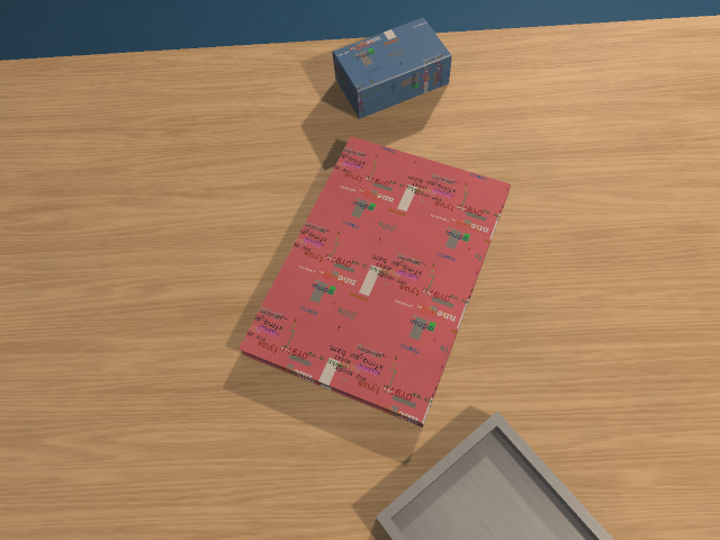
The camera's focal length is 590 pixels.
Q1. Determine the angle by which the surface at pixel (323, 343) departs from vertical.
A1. 90°

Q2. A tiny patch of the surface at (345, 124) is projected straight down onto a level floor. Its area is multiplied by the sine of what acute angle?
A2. 90°

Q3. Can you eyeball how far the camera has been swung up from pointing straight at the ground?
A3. 27°

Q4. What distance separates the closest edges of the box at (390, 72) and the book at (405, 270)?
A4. 0.027 metres

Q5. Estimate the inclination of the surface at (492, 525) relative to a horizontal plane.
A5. 0°

